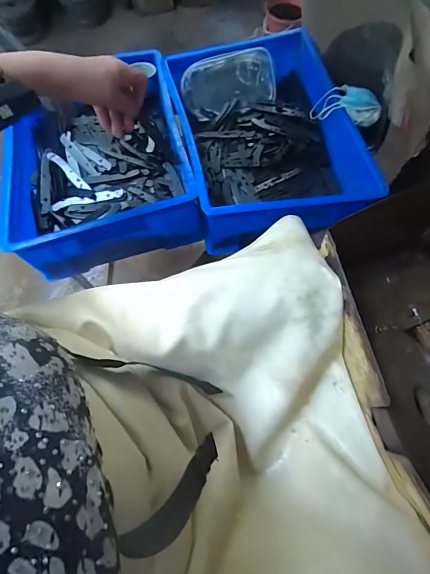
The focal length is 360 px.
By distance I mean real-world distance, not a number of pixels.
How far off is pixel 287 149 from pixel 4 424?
662 mm

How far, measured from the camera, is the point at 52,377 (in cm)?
20.9

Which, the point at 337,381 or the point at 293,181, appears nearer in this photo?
the point at 337,381

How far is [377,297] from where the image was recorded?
60.9 centimetres

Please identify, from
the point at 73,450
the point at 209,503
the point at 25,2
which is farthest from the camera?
the point at 25,2

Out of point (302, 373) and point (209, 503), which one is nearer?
point (209, 503)

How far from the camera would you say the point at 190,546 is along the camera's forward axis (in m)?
0.36

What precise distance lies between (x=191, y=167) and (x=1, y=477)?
49.2 centimetres

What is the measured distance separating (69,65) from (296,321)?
1.280 feet

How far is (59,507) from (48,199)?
56.1 cm

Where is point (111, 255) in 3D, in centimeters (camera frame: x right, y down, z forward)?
(-17.9, -5.9, 64.0)

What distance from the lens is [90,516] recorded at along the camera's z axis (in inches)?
7.51

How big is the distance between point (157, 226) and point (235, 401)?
0.31m

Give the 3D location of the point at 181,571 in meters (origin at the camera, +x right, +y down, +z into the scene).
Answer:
(-0.028, 0.253, 0.349)

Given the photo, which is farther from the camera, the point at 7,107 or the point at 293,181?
the point at 293,181

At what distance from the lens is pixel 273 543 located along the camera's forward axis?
1.245 feet

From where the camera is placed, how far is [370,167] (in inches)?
22.60

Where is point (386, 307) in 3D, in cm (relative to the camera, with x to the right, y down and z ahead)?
(29.6, 3.3, 60.5)

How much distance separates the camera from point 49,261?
0.60m

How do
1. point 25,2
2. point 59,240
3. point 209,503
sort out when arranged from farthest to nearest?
1. point 25,2
2. point 59,240
3. point 209,503

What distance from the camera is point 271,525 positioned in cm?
39.3

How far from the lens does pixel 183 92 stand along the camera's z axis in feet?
2.35

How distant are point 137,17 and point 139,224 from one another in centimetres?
196.9
